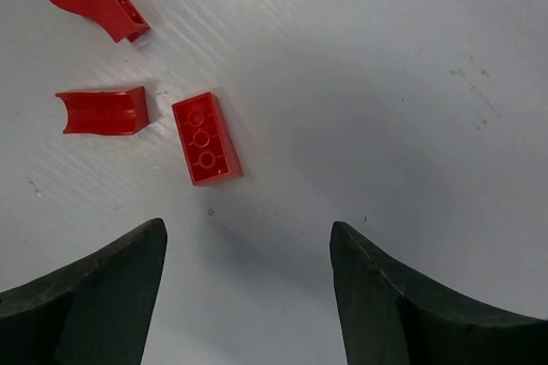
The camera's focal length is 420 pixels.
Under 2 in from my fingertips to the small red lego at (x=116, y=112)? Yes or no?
No.
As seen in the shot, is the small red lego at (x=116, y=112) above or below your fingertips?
Above.
